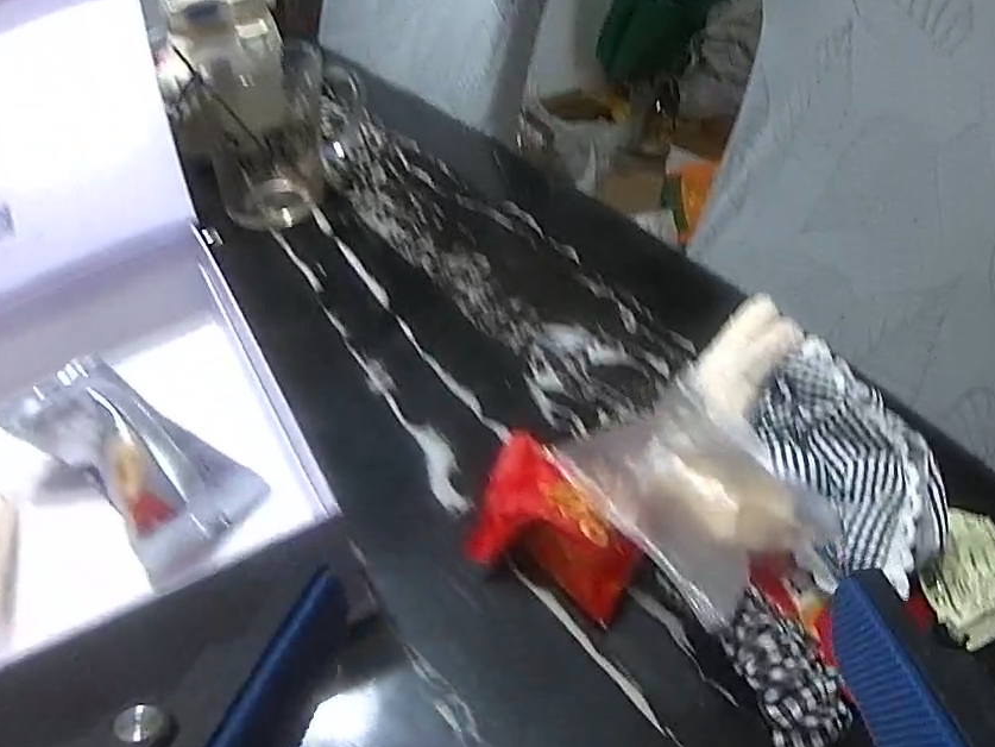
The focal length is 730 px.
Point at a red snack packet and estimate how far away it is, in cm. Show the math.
Location: (535, 513)
Endpoints: (486, 489), (635, 566)
Size in the image = √((635 − 486)² + (566 − 489)²) = 168 px
Actual size ≈ 6.2 cm
Distance from the camera = focal length × actual size ÷ size in the image = 730 × 6.2 ÷ 168 = 26.9 cm
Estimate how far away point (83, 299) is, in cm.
31.6
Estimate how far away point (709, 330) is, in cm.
38.5
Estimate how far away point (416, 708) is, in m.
0.22
